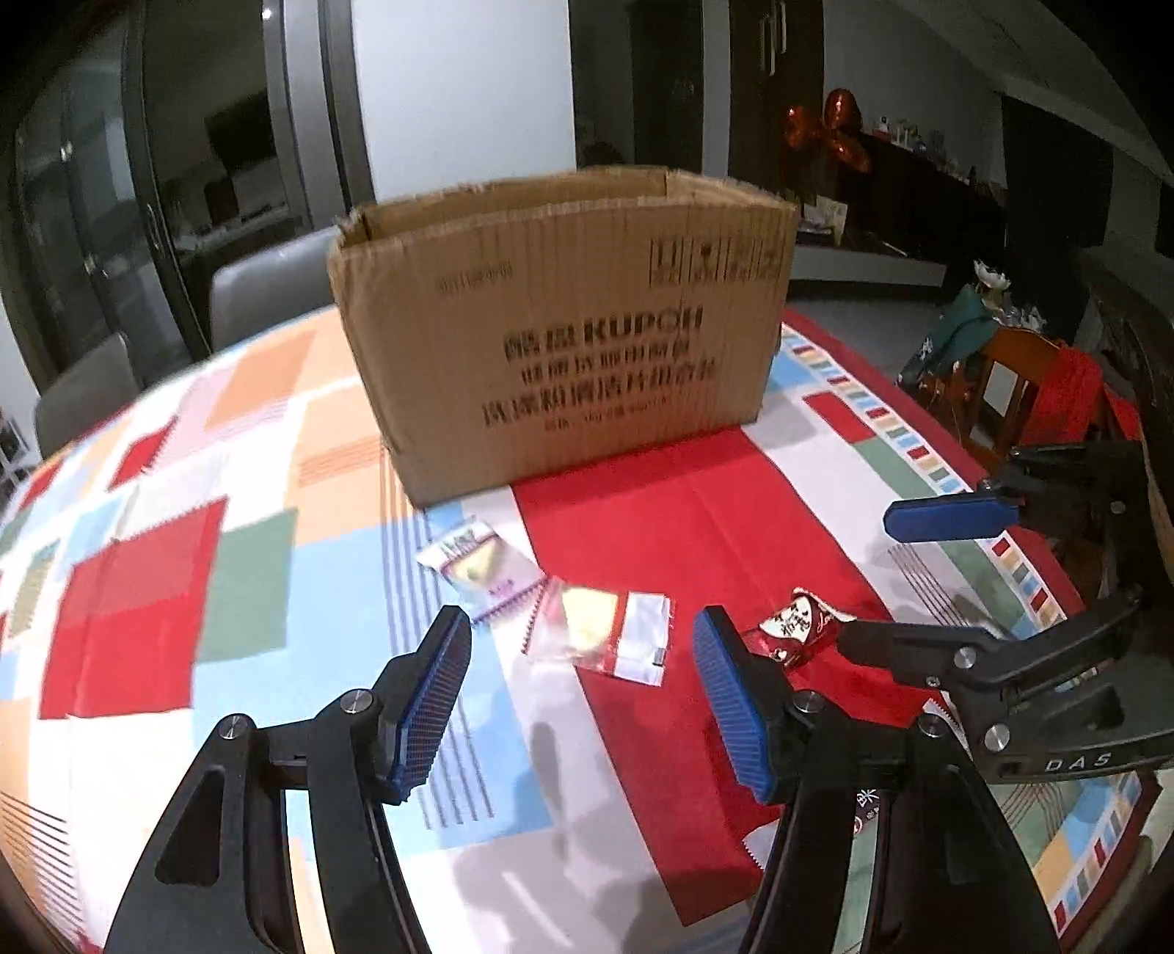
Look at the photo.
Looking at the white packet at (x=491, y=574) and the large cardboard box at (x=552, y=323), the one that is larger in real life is the large cardboard box.
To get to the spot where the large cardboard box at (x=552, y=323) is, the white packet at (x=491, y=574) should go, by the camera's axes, 2.9 centimeters right, 11.6 centimeters up and 1.5 centimeters back.
